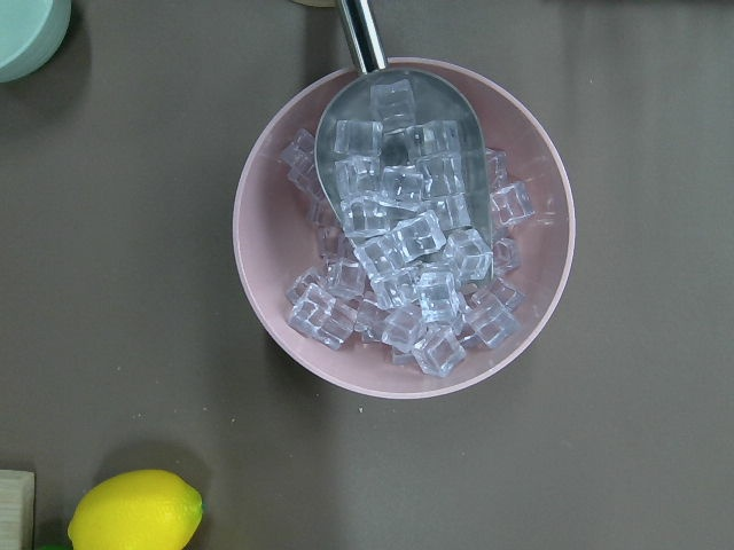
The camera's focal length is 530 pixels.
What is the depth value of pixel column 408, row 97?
approximately 0.308 m
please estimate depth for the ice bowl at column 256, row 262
approximately 0.327 m
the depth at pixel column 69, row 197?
approximately 0.409 m
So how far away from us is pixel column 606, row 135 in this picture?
approximately 0.398 m
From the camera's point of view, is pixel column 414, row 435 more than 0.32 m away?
yes
